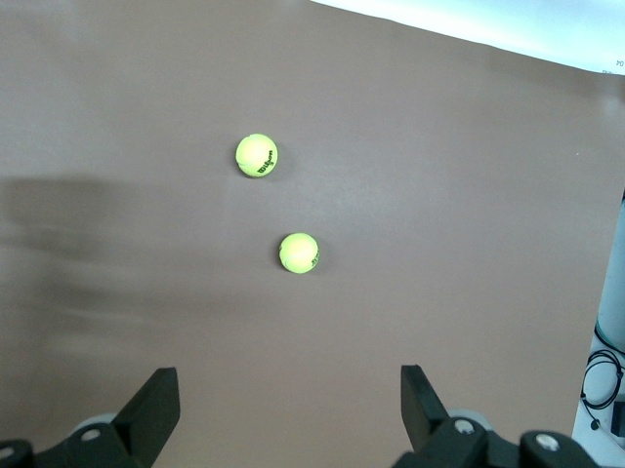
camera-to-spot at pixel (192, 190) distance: 25 inches.
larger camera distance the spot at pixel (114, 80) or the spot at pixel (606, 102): The spot at pixel (606, 102).
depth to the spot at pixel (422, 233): 28 inches.
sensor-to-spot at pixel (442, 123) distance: 27 inches.
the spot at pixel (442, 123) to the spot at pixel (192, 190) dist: 18 inches.
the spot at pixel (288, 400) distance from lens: 27 inches.
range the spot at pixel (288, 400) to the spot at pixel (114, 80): 25 inches.
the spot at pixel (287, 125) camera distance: 26 inches.
